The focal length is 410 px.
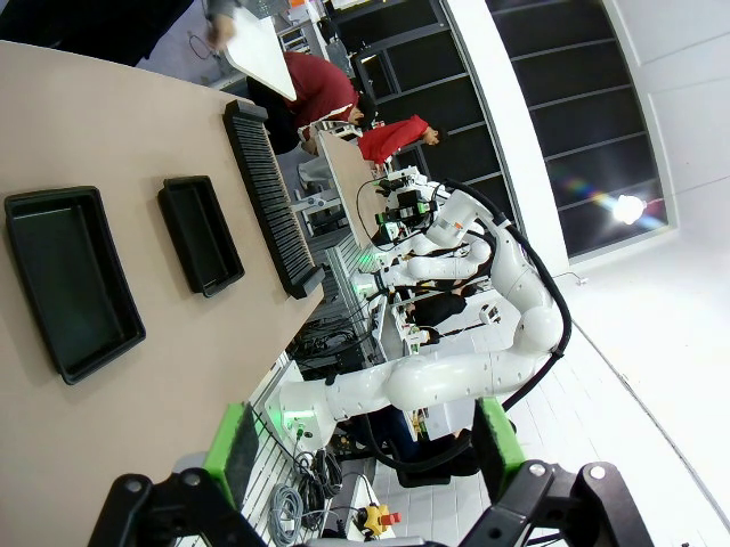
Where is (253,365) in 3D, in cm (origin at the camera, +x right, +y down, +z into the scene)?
(-20.0, 15.4, 71.2)

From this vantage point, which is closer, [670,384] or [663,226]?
[670,384]

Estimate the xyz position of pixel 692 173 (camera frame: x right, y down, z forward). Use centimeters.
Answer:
(375.0, -120.9, 352.9)

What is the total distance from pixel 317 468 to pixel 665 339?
3201 millimetres

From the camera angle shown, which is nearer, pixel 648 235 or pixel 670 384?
pixel 670 384

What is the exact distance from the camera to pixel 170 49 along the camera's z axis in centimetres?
222.0

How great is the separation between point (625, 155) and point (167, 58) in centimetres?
501.3

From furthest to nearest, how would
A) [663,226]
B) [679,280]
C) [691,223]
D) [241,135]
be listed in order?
[663,226] > [691,223] > [679,280] > [241,135]

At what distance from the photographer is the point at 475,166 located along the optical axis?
474.6 centimetres

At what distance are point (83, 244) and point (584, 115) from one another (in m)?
5.28

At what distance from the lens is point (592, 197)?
14.837ft

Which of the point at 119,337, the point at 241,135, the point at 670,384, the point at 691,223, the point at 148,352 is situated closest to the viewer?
the point at 119,337

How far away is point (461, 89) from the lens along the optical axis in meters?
4.50

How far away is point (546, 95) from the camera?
4.28 meters

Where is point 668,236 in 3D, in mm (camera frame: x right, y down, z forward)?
(3856, -546, 4209)

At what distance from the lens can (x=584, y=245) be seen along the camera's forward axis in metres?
4.70

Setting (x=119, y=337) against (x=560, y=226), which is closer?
(x=119, y=337)

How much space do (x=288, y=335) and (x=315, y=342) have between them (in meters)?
1.51

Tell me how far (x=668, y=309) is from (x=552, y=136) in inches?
96.93

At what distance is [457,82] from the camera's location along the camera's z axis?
448.3 cm

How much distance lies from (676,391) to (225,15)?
334.9 centimetres

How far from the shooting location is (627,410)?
7.925 feet

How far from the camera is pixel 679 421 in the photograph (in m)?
2.07
